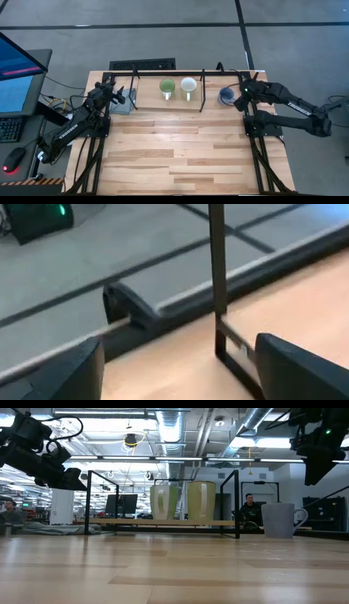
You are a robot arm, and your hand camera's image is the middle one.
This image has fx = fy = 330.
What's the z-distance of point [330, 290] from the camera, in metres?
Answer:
Close to 0.278m.
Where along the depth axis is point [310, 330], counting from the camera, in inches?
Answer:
The camera is 9.6in from point [310, 330].
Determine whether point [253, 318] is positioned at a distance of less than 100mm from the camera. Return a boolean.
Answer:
false
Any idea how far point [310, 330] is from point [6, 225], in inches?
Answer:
It's about 109.1in.
